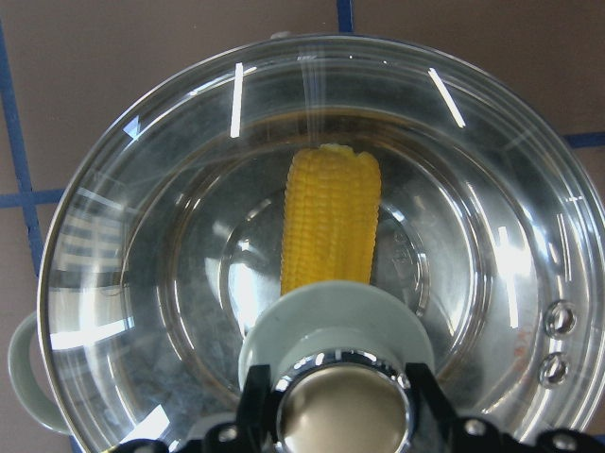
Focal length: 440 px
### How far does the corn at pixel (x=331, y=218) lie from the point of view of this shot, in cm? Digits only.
21.9

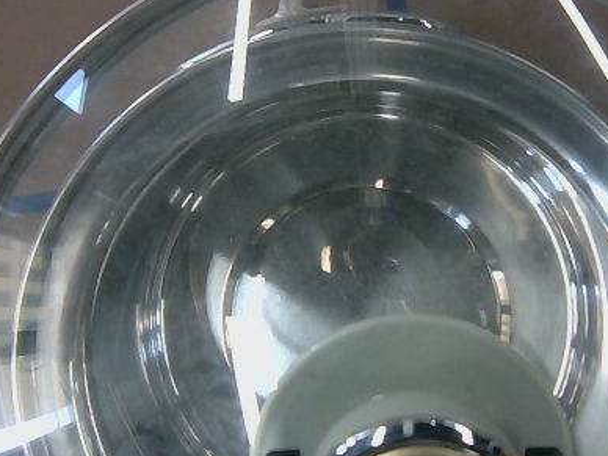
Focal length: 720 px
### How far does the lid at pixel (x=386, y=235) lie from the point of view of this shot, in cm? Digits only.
29.5

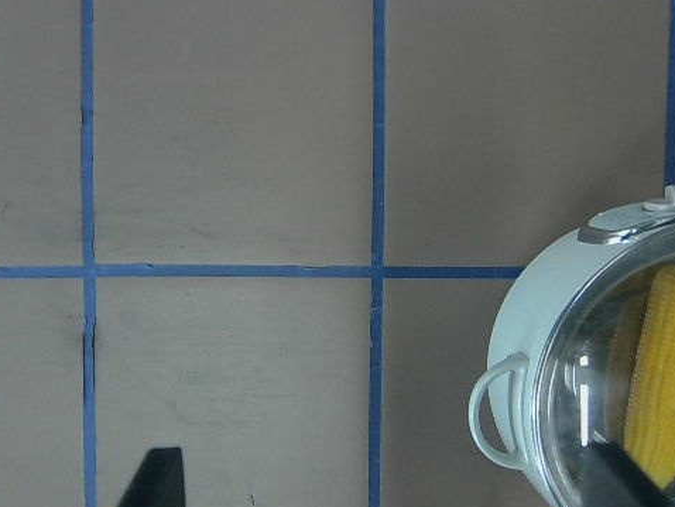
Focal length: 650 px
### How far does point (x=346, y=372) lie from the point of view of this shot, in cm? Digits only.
55.4

